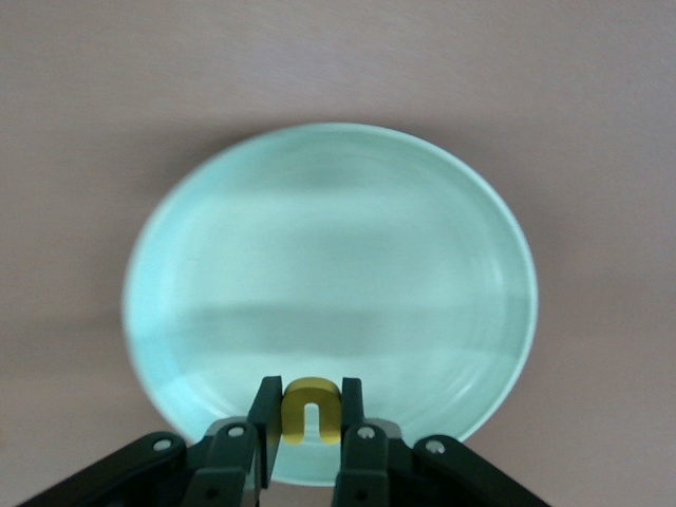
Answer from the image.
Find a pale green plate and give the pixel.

[329, 243]

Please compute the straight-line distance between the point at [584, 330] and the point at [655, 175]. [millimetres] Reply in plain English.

Just about 90 millimetres.

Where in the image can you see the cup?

This photo doesn't show any cup.

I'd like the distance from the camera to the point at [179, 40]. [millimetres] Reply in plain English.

I'd say 175 millimetres.

